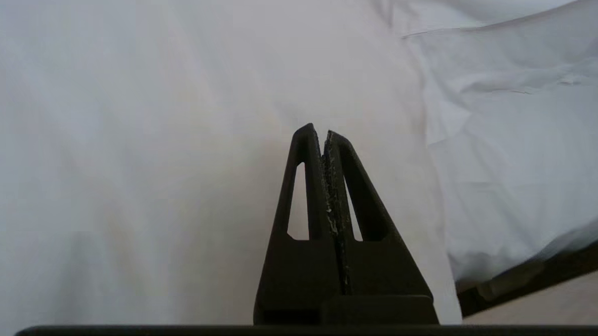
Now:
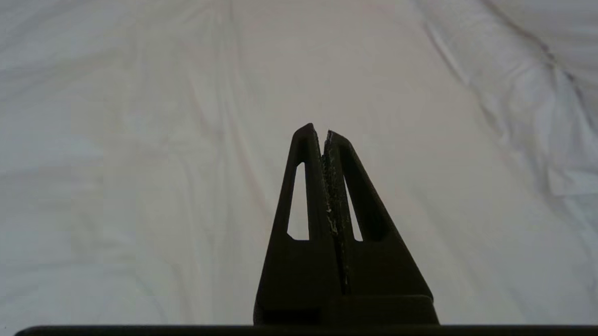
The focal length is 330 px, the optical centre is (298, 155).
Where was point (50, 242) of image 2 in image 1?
out of view
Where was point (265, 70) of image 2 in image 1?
out of view
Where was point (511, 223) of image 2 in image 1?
[320, 33]
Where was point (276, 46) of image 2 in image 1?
out of view
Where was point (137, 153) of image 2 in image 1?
out of view
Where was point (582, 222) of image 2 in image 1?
[424, 81]
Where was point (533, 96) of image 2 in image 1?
out of view
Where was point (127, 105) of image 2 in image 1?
out of view
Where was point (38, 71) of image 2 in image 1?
out of view
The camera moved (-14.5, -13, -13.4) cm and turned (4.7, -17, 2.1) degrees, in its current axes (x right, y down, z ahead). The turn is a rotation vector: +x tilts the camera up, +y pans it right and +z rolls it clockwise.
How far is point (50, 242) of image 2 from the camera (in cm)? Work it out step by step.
In image 1: out of view, so can't triangulate
Depth by eye ≈ 39.5 cm
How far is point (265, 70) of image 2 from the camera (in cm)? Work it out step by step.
In image 1: out of view, so can't triangulate
Depth by eye ≈ 52.0 cm
